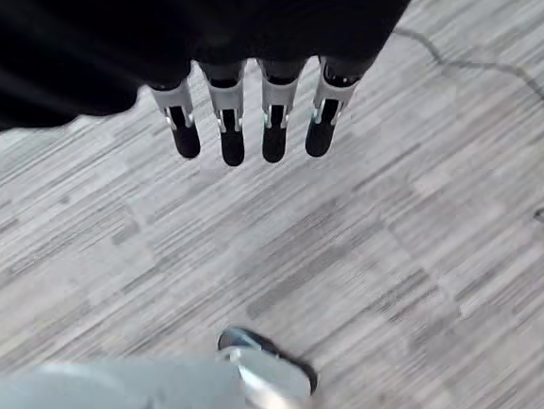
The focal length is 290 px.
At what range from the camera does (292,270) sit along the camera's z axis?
23.31 inches

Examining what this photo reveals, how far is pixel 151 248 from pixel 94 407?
40.7 cm

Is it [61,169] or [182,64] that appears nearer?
[182,64]

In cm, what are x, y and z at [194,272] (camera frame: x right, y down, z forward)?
(-15.8, 13.9, 59.6)

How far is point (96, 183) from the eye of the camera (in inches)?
25.67

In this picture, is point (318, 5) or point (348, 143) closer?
point (318, 5)

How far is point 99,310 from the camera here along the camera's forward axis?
0.580 m

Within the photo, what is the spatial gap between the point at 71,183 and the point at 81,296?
0.247 metres

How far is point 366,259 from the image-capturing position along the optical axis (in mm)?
596

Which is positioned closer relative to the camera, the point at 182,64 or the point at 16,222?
the point at 182,64

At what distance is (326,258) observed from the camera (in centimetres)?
59.7

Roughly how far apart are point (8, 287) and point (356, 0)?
31.56 inches

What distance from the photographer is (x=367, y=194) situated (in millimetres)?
630

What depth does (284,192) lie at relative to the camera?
2.078 ft

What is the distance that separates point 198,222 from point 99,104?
0.558 metres

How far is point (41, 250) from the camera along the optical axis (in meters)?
0.616

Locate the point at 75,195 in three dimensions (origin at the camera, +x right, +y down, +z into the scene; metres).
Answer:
(-0.431, -0.020, 0.647)

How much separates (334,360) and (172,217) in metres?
0.430

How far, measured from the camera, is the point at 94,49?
2.22 inches

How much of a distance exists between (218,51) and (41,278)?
724 mm

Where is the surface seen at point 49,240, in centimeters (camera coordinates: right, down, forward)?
(-47.3, 7.7, 62.2)
